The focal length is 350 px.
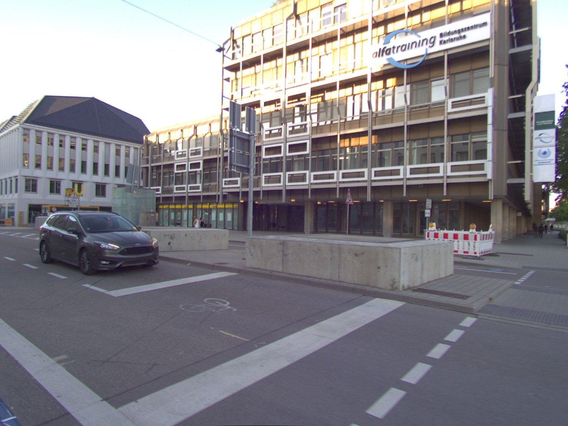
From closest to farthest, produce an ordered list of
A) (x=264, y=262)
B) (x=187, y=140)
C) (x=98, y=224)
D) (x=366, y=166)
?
1. (x=264, y=262)
2. (x=98, y=224)
3. (x=366, y=166)
4. (x=187, y=140)

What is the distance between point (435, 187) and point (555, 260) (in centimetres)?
1024

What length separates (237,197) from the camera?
34851mm

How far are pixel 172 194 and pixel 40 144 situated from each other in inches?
795

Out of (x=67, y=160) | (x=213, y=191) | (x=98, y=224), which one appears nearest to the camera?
(x=98, y=224)

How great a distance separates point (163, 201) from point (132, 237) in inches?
1535

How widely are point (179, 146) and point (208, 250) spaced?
124 ft

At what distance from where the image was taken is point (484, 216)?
40.6m

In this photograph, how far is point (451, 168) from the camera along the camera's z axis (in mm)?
23418

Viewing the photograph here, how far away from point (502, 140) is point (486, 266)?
13.0m

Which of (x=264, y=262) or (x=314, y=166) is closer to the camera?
(x=264, y=262)

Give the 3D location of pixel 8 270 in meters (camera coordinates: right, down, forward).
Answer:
(-6.81, 1.38, 8.33)

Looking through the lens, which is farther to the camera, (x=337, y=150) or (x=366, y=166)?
(x=366, y=166)

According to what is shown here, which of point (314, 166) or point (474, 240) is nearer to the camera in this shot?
point (474, 240)

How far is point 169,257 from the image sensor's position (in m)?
10.3

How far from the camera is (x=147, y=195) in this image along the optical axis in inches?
1337

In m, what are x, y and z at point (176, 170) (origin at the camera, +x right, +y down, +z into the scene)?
(-13.24, -5.00, 42.64)

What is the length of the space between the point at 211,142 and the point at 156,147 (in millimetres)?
10251

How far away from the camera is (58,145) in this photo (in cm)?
4795

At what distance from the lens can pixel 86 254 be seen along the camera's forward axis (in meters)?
7.94

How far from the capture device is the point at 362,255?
272 inches

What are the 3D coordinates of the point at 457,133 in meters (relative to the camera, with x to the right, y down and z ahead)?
(11.36, -5.10, 24.12)

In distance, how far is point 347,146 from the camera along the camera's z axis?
28.6 meters
